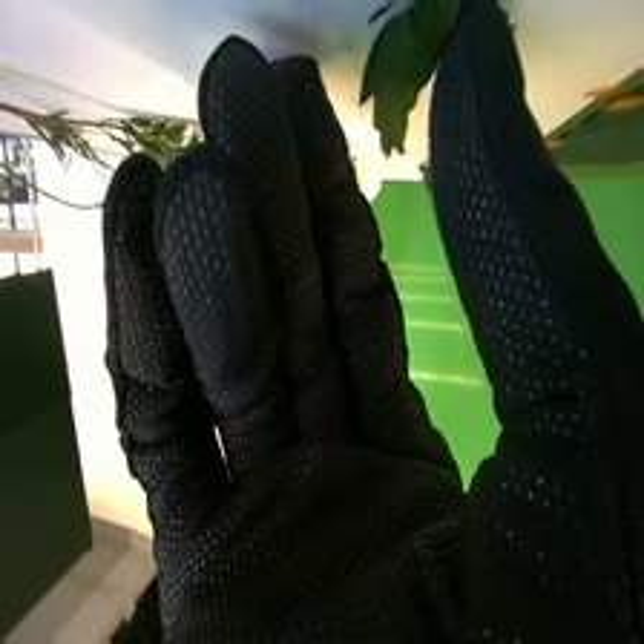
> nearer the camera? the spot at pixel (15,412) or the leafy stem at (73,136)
The leafy stem at (73,136), I think.
